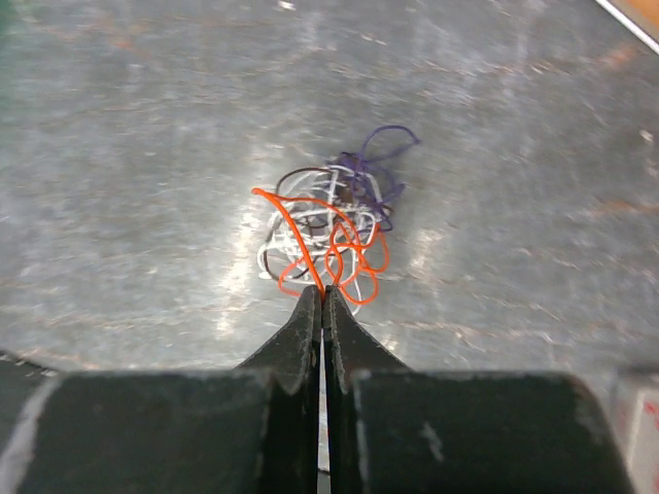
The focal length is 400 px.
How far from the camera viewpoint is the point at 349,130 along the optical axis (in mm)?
298

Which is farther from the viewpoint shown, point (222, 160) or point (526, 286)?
point (222, 160)

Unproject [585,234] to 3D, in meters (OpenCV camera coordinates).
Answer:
(0.183, -0.010, 0.283)

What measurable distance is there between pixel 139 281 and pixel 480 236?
0.28 meters

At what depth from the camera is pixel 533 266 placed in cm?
29.2

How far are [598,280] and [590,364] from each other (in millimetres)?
64

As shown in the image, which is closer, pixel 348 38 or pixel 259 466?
pixel 259 466

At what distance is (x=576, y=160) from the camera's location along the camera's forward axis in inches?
10.91

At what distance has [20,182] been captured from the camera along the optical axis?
0.35m

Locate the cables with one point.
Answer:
[330, 232]

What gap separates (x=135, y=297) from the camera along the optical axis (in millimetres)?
346

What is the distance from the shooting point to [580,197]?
0.28m

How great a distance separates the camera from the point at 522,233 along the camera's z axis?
29.0 cm

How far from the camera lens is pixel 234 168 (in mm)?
316

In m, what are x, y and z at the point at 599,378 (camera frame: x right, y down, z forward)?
(0.202, 0.097, 0.296)

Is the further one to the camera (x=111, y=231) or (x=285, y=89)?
(x=111, y=231)

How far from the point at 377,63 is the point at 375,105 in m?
0.03

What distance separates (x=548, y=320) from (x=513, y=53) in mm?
192
